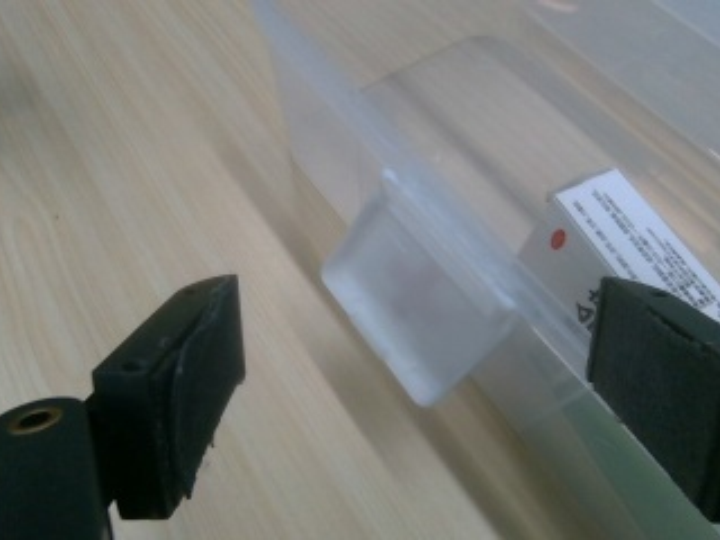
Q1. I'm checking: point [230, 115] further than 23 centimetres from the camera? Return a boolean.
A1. True

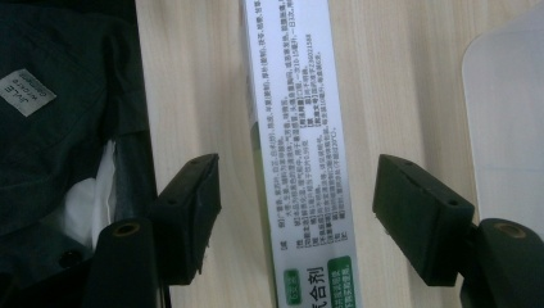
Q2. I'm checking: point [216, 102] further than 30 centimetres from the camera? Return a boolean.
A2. False

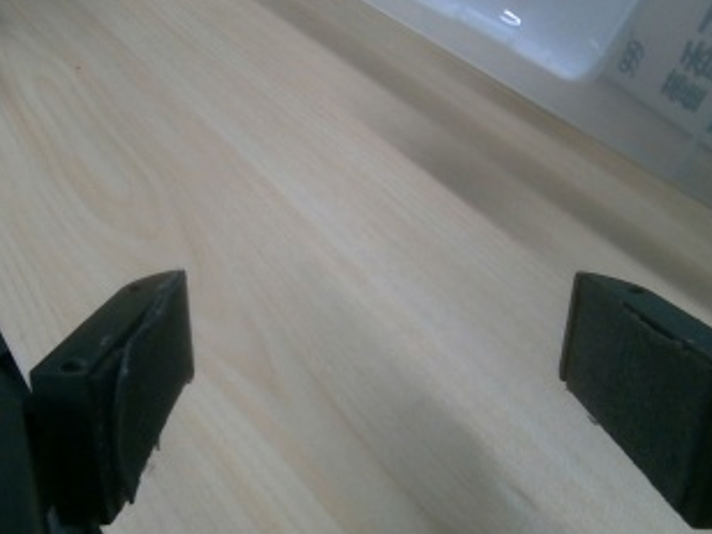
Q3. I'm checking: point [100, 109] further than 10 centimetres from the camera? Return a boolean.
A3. True

